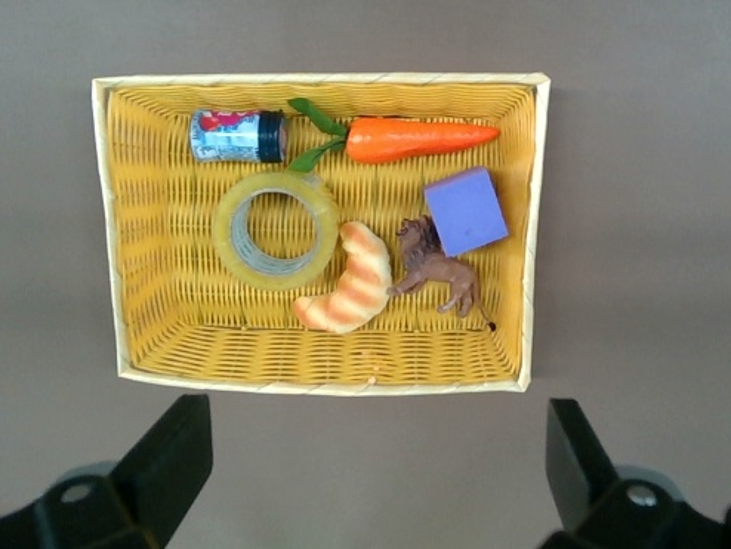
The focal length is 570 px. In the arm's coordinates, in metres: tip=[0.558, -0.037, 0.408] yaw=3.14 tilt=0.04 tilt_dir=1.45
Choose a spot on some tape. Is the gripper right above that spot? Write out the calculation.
Tape: pixel (277, 230)
Spot straight below the gripper: (409, 200)
Offset right in the image ≈ -0.132 m
Offset up in the image ≈ -0.028 m
Image right, in the arm's axes = (cos(yaw), sin(yaw)) = (cos(3.14), sin(3.14)) = (-1.000, 0.002)
Image up, in the arm's axes = (-sin(yaw), cos(yaw)) = (-0.002, -1.000)
Move = offset right × image right + offset up × image up = -0.132 × (-1.000, 0.002) + (-0.028) × (-0.002, -1.000) = (0.132, 0.028) m
Goal = tip + move = (0.558, -0.037) + (0.132, 0.028) = (0.690, -0.009) m
Length of the move = √(0.132² + 0.028²) = 0.135 m
Lined up (within 0.02 m)? 0.135 ≥ 0.02, so no
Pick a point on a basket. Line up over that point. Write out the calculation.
Basket: pixel (317, 80)
Spot straight below the gripper: (409, 200)
Offset right in the image ≈ -0.075 m
Offset up in the image ≈ 0.113 m
Image right, in the arm's axes = (cos(yaw), sin(yaw)) = (cos(3.14), sin(3.14)) = (-1.000, 0.002)
Image up, in the arm's axes = (-sin(yaw), cos(yaw)) = (-0.002, -1.000)
Move = offset right × image right + offset up × image up = -0.075 × (-1.000, 0.002) + 0.113 × (-0.002, -1.000) = (0.075, -0.113) m
Goal = tip + move = (0.558, -0.037) + (0.075, -0.113) = (0.633, -0.150) m
Length of the move = √(0.075² + (-0.113)²) = 0.136 m
Lined up to begin with (within 0.02 m)? 0.136 ≥ 0.02, so no
